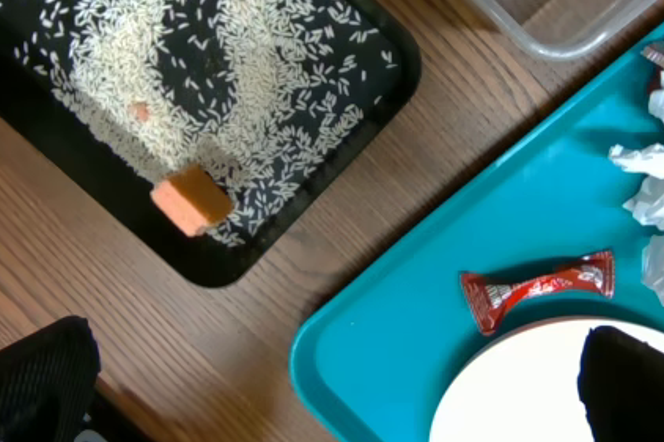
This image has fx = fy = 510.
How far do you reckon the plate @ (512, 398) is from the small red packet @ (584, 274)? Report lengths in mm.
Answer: 96
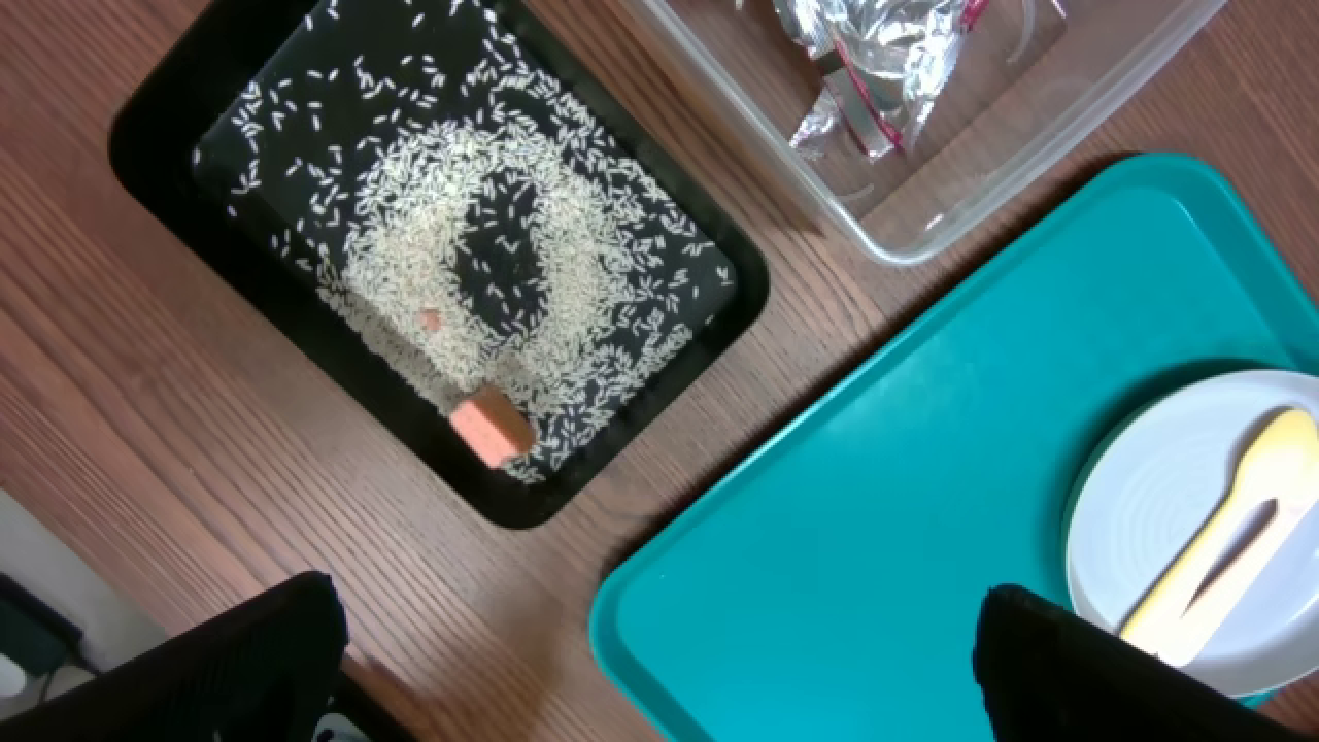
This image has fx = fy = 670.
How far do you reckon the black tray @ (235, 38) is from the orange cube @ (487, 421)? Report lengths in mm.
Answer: 212
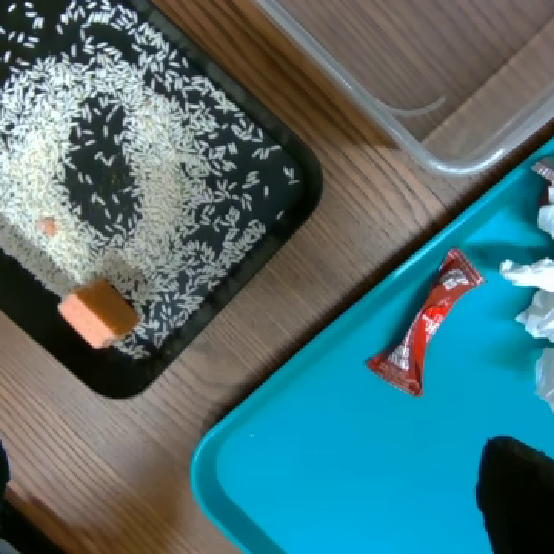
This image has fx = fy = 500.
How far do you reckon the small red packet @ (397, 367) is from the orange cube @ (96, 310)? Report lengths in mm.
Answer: 178
